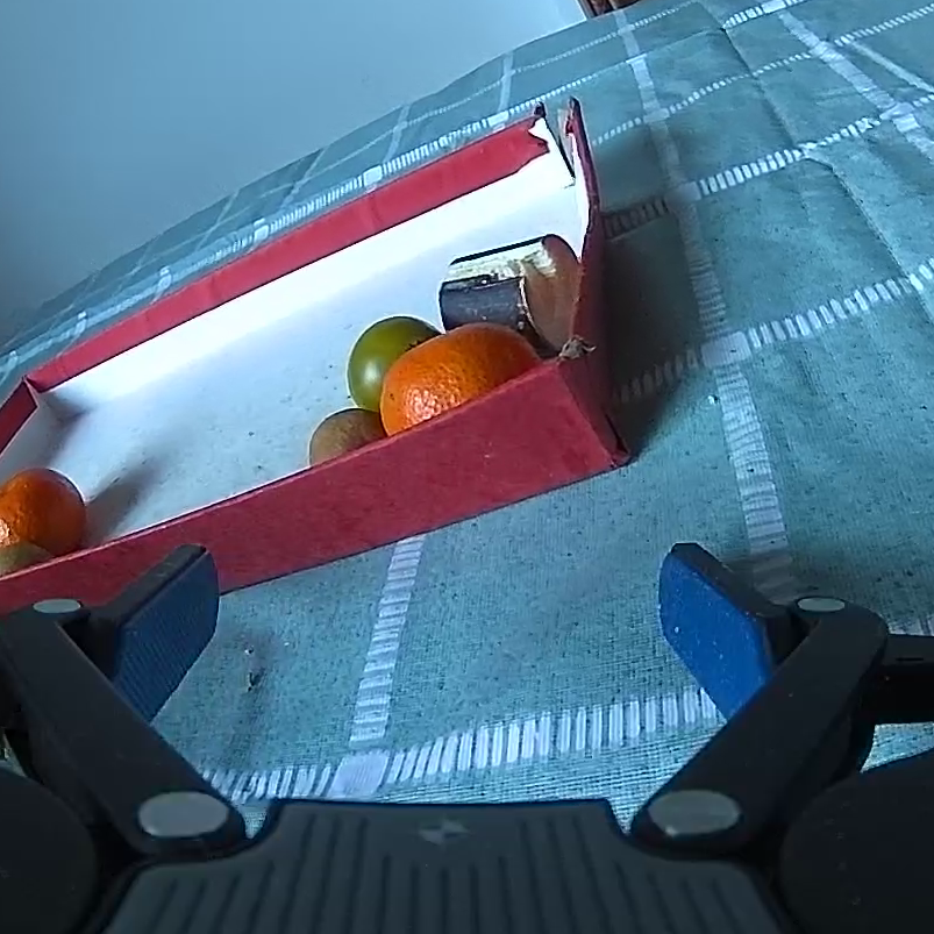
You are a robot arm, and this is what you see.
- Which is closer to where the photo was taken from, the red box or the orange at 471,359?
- the orange
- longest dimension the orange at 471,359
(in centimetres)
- 4.0 cm
